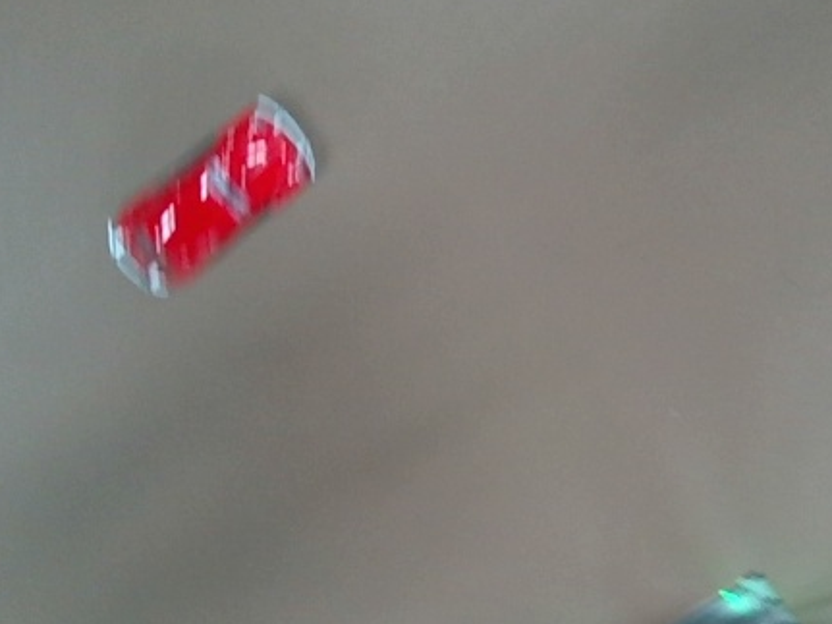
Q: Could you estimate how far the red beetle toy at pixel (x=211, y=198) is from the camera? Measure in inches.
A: 15.8 in.
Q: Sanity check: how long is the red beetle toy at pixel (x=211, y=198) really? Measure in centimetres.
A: 12.7 cm.
